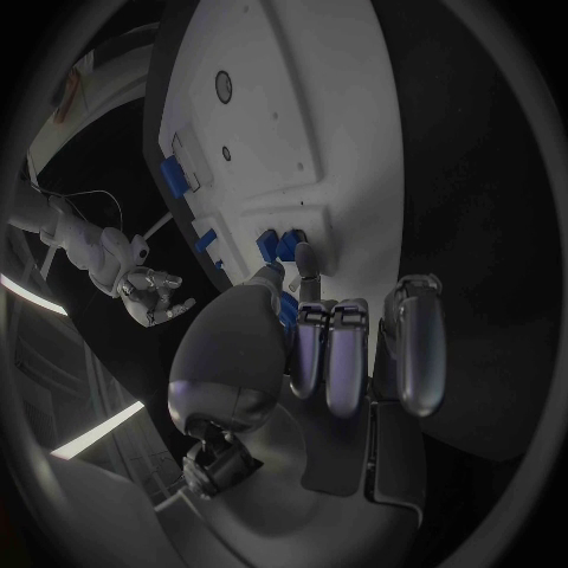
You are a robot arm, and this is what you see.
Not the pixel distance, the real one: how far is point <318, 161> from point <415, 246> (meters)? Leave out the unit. 0.079
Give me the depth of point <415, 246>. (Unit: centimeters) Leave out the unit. 8.5
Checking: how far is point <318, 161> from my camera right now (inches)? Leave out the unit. 3.5
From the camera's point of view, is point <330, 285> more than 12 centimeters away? Yep
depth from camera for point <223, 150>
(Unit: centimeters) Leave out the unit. 12.6
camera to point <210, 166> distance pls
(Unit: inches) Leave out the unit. 6.7
